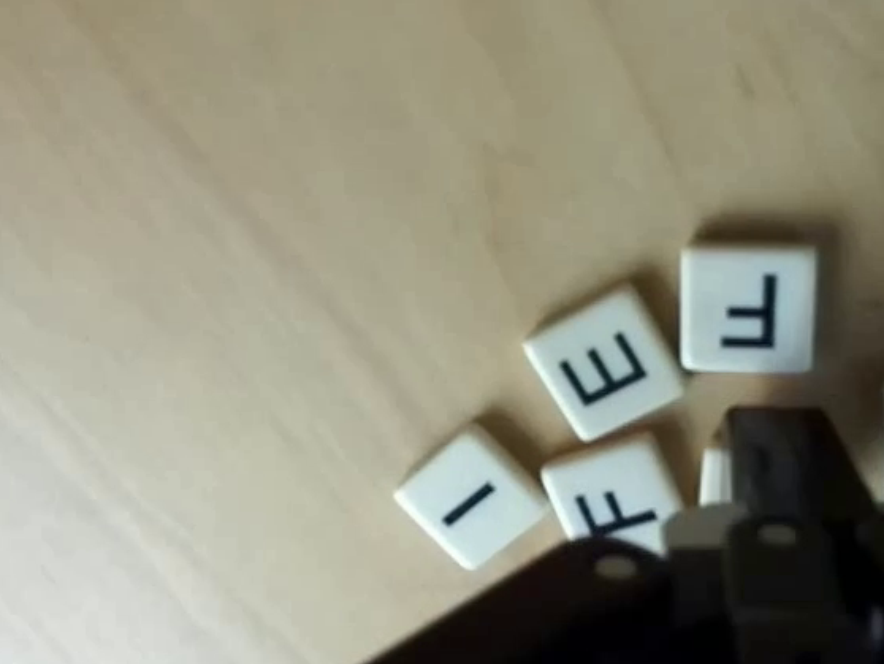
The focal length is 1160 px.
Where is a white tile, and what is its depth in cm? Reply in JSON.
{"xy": [599, 355], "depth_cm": 17.0}
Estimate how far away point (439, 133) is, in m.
0.166
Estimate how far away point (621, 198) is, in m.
0.165
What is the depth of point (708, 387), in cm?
17.4
